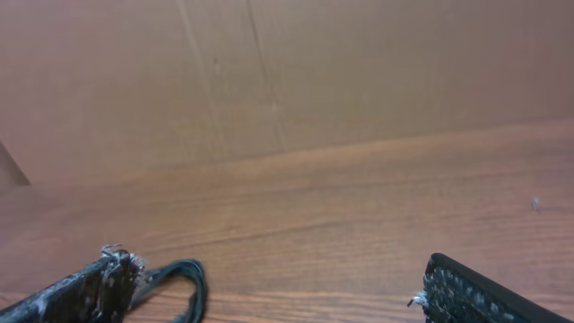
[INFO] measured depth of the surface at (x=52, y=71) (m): 0.689
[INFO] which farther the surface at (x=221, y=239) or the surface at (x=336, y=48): surface at (x=336, y=48)
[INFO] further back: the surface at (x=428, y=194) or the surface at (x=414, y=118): surface at (x=414, y=118)
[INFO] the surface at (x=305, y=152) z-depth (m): 0.648
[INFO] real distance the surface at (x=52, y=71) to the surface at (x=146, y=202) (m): 0.407
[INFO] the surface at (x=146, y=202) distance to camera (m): 0.614
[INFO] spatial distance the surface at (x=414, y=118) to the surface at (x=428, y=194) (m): 0.217
